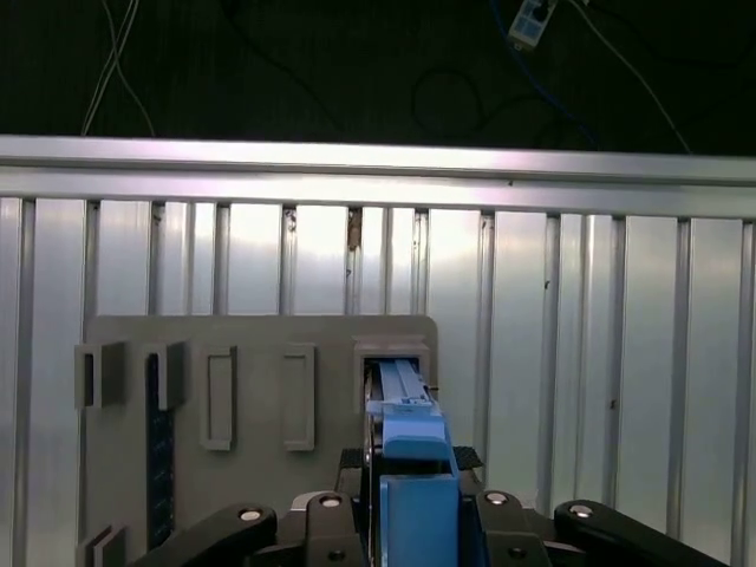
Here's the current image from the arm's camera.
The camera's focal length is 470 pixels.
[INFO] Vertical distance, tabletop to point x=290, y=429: 15 mm
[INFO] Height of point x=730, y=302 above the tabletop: 0 mm
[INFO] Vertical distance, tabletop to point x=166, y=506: 16 mm
